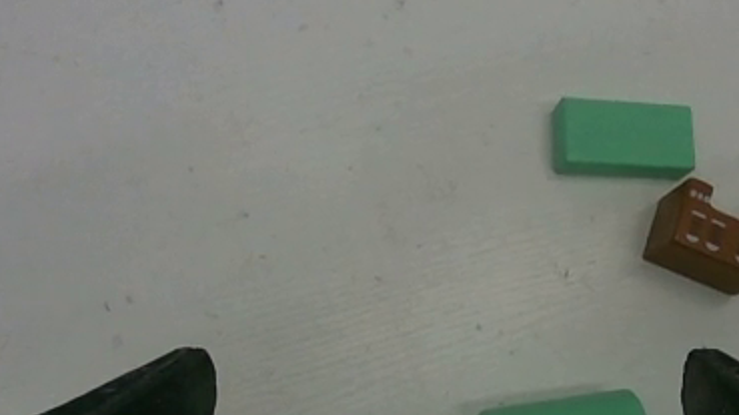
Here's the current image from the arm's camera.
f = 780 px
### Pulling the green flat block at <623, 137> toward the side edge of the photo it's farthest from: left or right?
Left.

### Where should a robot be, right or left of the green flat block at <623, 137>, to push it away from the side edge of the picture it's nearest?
Right.

